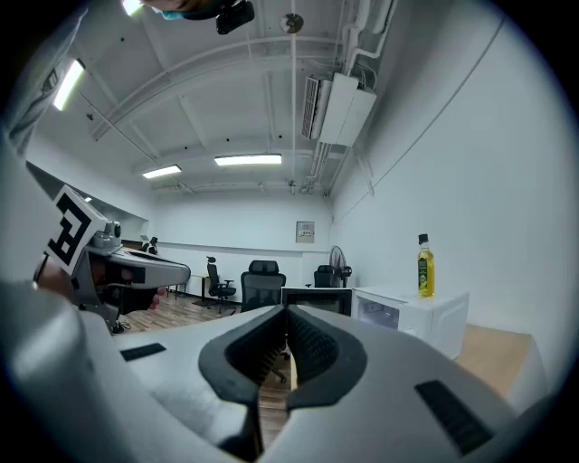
For this image, determine the depth of the spot at <206, 150>. I need it in meters. Digits only. 2.36
How much distance separates the camera from the spot at <313, 201>? I need it in meters. Digits only. 3.43
How far away from the viewer does the spot at <300, 274> sit? I need it in meters. Digits only. 3.15
Need depth of the spot at <215, 150> from the camera. I need it in meters. Digits only. 2.39
Identify the one closer to the camera: the spot at <253, 146> or the spot at <375, 202>. spot at <375, 202>
